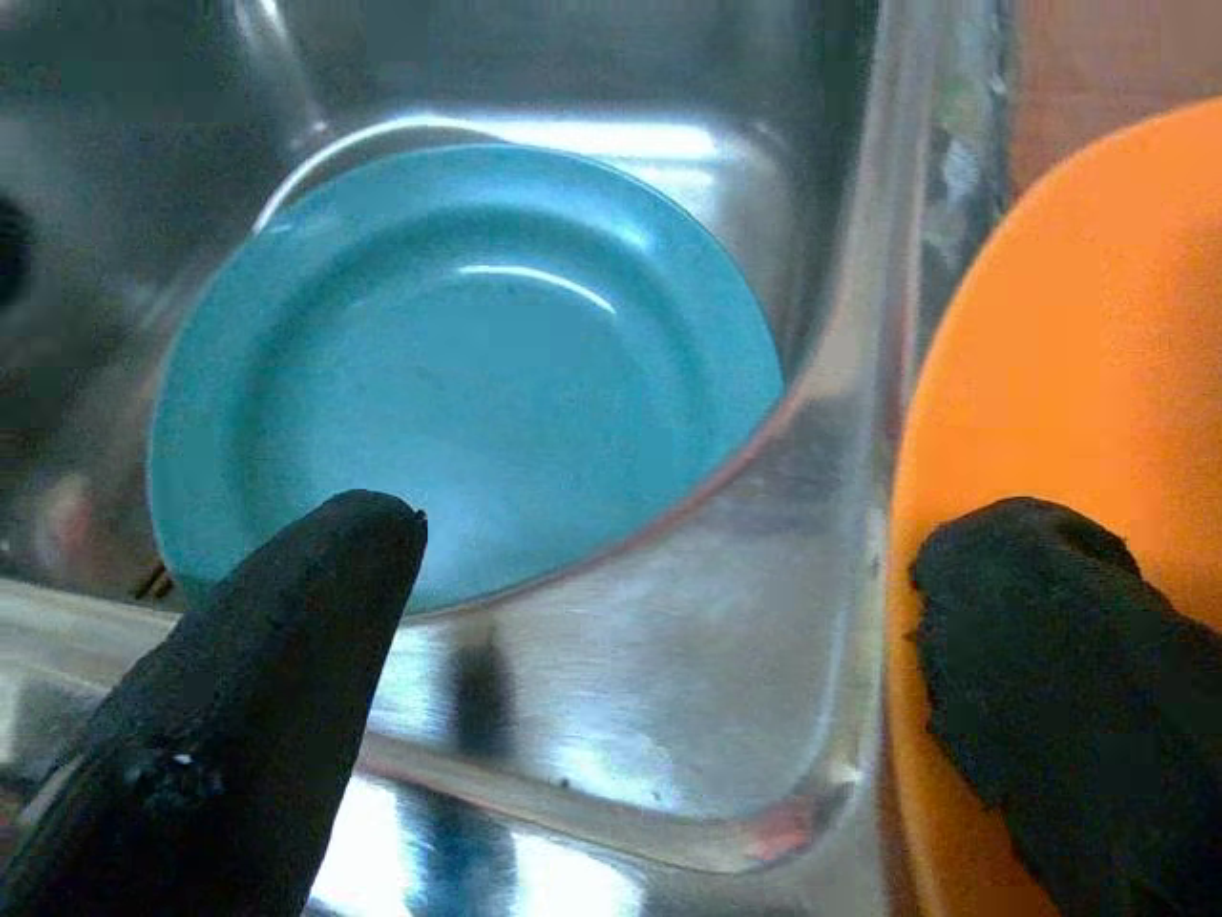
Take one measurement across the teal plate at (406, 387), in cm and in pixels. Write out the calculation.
Real size ≈ 22.0 cm
Edge pixels: (147, 469), (743, 281)
Size in pixels = √((743 − 147)² + (469 − 281)²) = 625 px
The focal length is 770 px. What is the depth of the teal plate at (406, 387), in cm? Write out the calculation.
Depth = focal length × real size ÷ size in pixels = 770 × 22.0 ÷ 625 = 27.1 cm
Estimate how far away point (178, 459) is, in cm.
26.9
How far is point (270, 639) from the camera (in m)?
0.067
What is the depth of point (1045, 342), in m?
0.121
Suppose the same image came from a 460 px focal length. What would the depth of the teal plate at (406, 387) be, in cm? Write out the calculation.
Depth = focal length × real size ÷ size in pixels = 460 × 22.0 ÷ 625 = 16.2 cm
